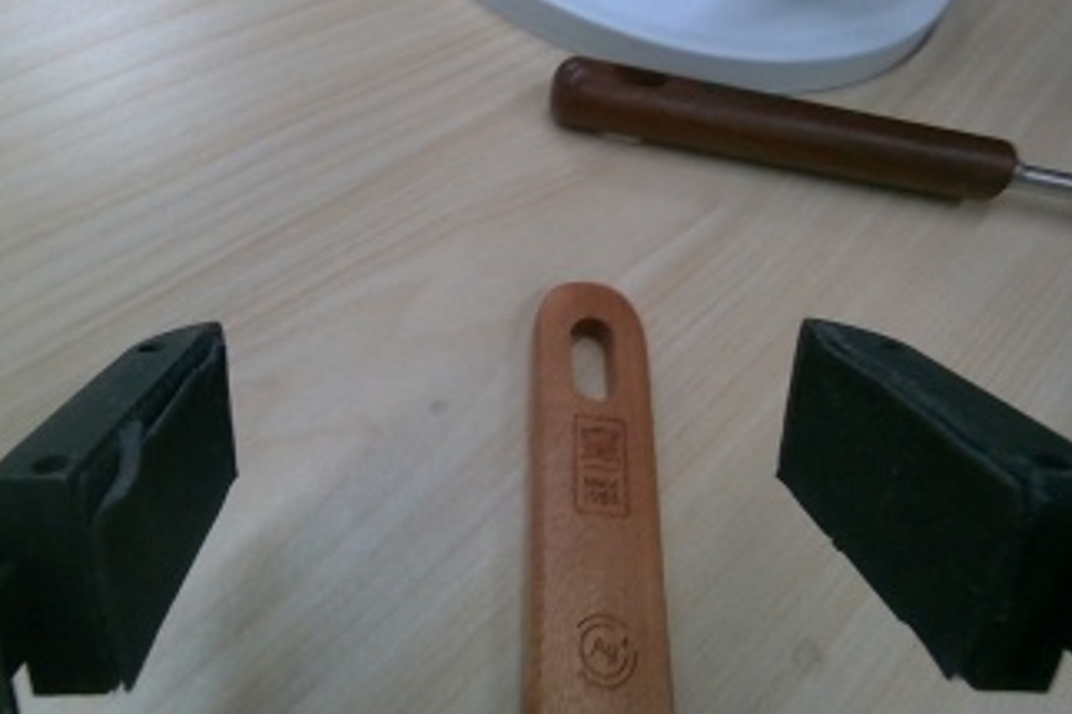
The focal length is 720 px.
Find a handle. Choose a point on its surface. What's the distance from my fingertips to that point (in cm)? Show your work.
Where the fingertips would meet: pixel (499, 363), depth ≈ 11.4 cm
Handle: pixel (781, 127), depth ≈ 19.3 cm
Forward = object depth − fingertip depth = 19.3 − 11.4 = 7.9 cm
Right of the fingertips ≈ 8.3 cm
Down from the fingertips ≈ -5.8 cm
Total distance = √(forward² + right² + down²) = √(7.9² + 8.3² + (-5.8)²) = 12.8 cm
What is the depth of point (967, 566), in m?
0.07
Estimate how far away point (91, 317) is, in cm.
15.5
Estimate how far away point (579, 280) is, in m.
0.18
